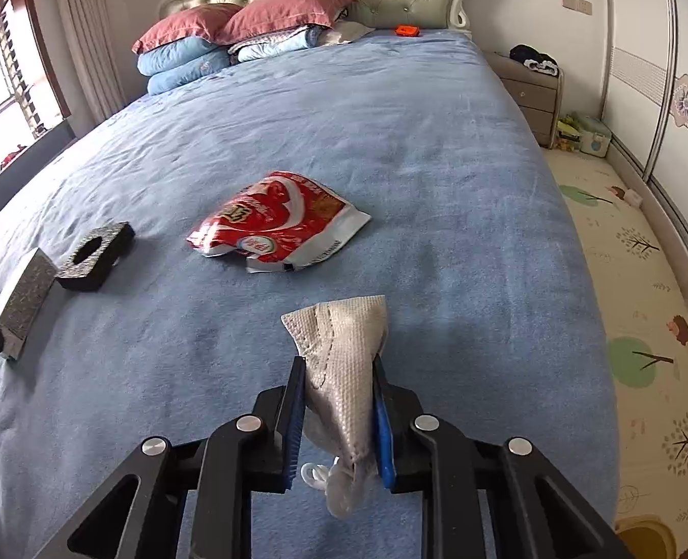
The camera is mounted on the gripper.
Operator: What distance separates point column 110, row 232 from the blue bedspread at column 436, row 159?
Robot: Around 29.4 centimeters, point to point.
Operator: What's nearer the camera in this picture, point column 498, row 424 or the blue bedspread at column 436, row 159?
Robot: The closer one is point column 498, row 424.
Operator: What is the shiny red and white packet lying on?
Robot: The packet is lying on the blue cover of the bed.
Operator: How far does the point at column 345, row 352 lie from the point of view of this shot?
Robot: 11.0 centimeters, roughly.
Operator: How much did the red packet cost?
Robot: Can't tell from the photo.
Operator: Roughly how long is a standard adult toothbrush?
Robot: A standard adult toothbrush is roughly 19 centimetres long.
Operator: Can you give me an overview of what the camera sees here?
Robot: A black two-fingered gripper is holding a small off-white woven item above a large bed with a blue cover. A shiny red and white packet and two dark or silvery block-like objects lie on the bed, with pillows piled at the far end. To the right are a bedside cabinet, a floor with a tree pattern and pale sliding doors.
